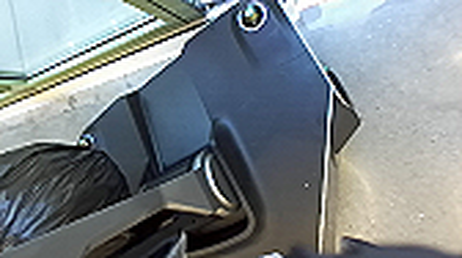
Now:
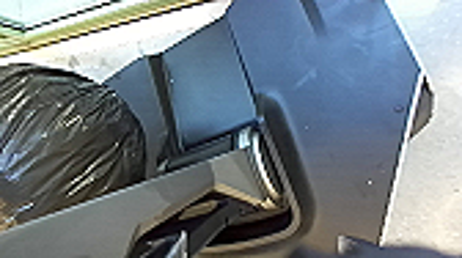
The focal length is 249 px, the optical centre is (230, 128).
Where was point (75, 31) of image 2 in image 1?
[72, 73]
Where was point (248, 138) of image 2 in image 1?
[200, 161]
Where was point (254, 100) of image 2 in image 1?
[212, 124]
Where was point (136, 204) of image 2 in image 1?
[95, 228]
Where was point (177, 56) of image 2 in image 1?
[150, 92]
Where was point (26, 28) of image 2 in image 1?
[27, 78]
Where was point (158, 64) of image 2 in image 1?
[135, 101]
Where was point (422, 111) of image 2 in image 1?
[340, 121]
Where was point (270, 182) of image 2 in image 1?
[221, 194]
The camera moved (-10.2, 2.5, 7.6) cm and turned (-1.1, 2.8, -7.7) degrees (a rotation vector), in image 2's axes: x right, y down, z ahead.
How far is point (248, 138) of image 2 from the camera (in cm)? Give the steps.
Same point in image 1: (200, 161)
Lens distortion: small
Without the rotation = (200, 161) rotated by (1.1, -2.8, 7.7) degrees = (184, 151)
Parallax in x = 184 − 248 = -64 px
Pixels from centre = 184 − 230 = -46 px
Depth = (focal length × move right − pixels from centre × move ahead) / parallax = (249 × (-10.2) − (-46) × 7.6) / (-64) = (-2539.8 − (-349.6)) / (-64) = -2190.2 / (-64) = 34.2 cm
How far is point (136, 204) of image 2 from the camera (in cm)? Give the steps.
Same point in image 1: (95, 228)
Lens distortion: small
Without the rotation = (95, 228) rotated by (1.1, -2.8, 7.7) degrees = (68, 205)
Parallax in x = 68 − 136 = -68 px
Pixels from centre = 68 − 230 = -162 px
Depth = (focal length × move right − pixels from centre × move ahead) / parallax = (249 × (-10.2) − (-162) × 7.6) / (-68) = (-2539.8 − (-1231.2)) / (-68) = -1308.6 / (-68) = 19.2 cm
